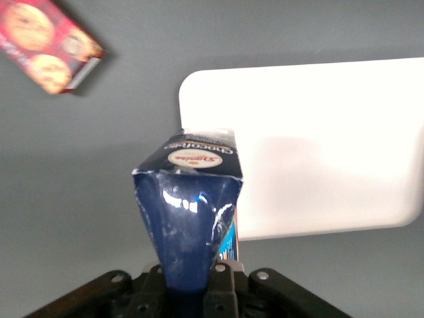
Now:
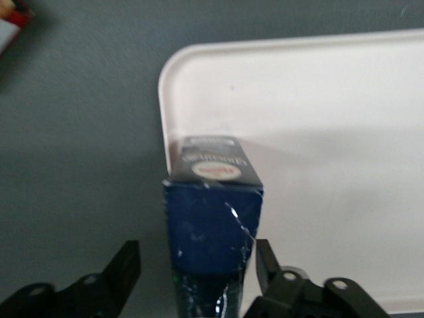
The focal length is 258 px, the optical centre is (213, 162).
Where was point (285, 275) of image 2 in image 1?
on the gripper
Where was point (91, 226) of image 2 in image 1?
out of view
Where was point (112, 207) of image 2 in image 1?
out of view
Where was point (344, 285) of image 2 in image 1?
on the gripper
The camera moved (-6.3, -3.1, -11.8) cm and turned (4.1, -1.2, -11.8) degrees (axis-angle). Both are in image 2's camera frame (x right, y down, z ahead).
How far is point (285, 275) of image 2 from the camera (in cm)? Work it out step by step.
Same point in image 1: it moves with the camera, so can't triangulate
Estimated depth ≈ 10.9 cm
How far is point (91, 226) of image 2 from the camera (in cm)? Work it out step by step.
Same point in image 1: out of view, so can't triangulate
Estimated depth ≈ 22.5 cm
